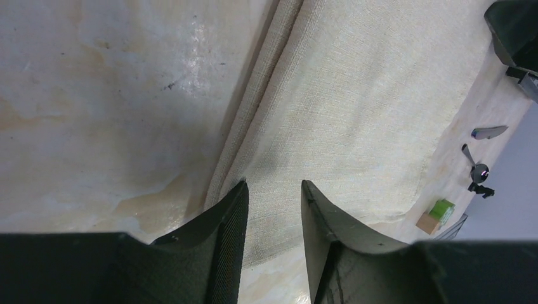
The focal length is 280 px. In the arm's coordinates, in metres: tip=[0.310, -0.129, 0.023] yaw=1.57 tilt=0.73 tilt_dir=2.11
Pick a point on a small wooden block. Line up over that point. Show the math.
Small wooden block: pixel (428, 224)
Going straight down, the gripper lands at: (262, 178)
Gap right in the image ~ 0.318 m
Gap up in the image ~ -0.223 m
Image right, in the arm's axes = (cos(yaw), sin(yaw)) = (cos(1.57), sin(1.57)) = (0.001, 1.000)
Image up, in the arm's axes = (-sin(yaw), cos(yaw)) = (-1.000, 0.001)
Move = gap right * image right + gap up * image up = 0.318 * (0.001, 1.000) + (-0.223) * (-1.000, 0.001) = (0.223, 0.318) m
New position = tip + move = (0.310, -0.129) + (0.223, 0.318) = (0.533, 0.189) m
Distance to move = sqrt(0.223**2 + 0.318**2) = 0.388 m
Lined up before the move (within 0.02 m)? 0.388 >= 0.02, so no
